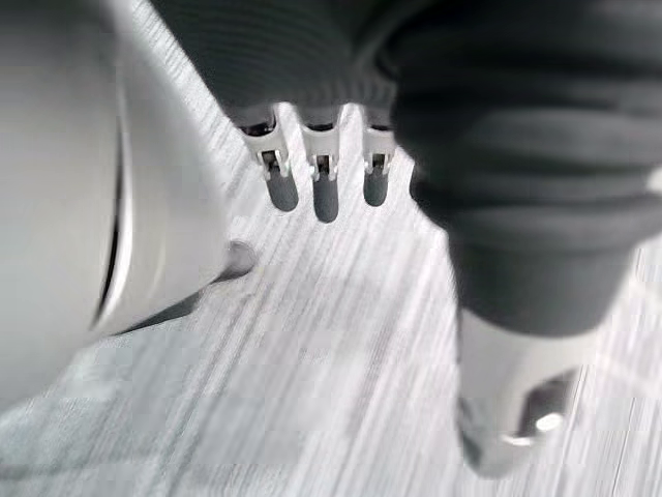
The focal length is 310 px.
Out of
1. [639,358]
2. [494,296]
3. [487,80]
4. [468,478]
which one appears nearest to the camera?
[487,80]

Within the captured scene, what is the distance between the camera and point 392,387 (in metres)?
0.614

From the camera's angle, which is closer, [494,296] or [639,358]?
[494,296]

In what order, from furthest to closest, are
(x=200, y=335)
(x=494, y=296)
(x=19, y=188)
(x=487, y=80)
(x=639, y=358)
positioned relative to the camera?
1. (x=639, y=358)
2. (x=200, y=335)
3. (x=19, y=188)
4. (x=494, y=296)
5. (x=487, y=80)

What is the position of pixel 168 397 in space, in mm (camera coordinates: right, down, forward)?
(-253, 208, 458)

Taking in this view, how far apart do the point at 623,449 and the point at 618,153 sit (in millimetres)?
1451

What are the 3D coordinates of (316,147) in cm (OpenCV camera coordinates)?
(-1.2, -5.6, 16.1)

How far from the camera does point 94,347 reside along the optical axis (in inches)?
16.81

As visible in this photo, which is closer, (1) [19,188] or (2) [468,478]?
(1) [19,188]

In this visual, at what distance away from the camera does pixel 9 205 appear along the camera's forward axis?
0.141 meters

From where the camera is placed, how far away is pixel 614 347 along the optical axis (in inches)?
38.99

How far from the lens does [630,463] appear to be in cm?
101.7

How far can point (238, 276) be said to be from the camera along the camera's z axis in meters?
0.502

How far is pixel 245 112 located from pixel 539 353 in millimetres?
112

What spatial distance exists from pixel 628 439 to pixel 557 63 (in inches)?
58.52

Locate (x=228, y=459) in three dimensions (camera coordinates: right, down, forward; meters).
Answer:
(-0.174, 0.317, 0.485)

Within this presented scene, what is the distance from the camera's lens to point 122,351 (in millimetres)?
439

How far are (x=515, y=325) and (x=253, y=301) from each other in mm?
477

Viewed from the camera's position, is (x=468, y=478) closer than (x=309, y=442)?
No

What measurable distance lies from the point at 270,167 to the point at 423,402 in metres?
0.622

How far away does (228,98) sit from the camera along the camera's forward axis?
0.225 feet

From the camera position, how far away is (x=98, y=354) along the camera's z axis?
429 mm

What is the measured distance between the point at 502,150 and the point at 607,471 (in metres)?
1.392
